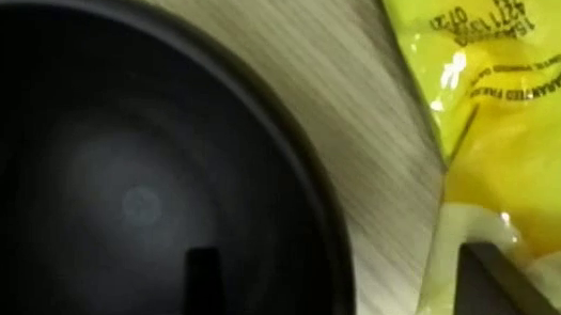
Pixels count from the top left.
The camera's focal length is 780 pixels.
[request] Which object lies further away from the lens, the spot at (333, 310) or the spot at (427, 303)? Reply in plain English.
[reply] The spot at (427, 303) is farther.
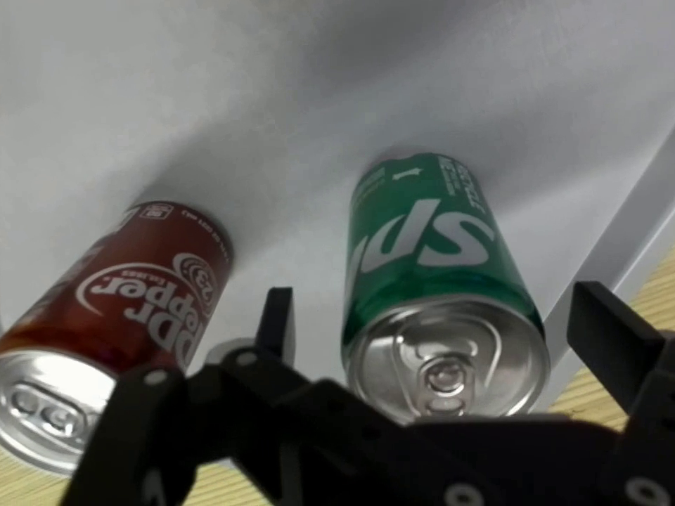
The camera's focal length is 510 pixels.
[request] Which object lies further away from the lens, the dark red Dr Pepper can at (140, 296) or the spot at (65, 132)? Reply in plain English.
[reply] The spot at (65, 132) is farther.
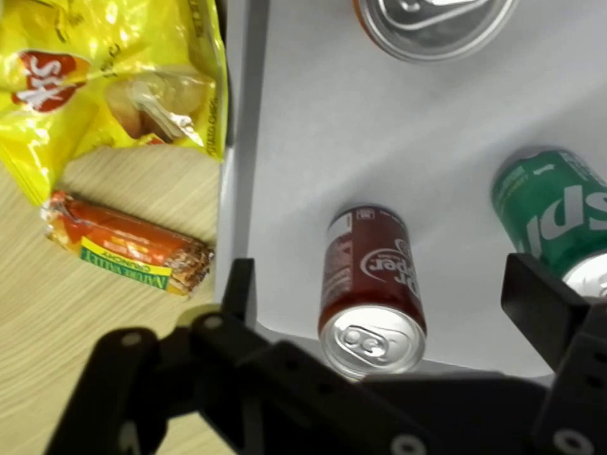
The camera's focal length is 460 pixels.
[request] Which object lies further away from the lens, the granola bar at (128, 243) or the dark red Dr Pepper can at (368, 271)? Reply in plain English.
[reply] The granola bar is farther.
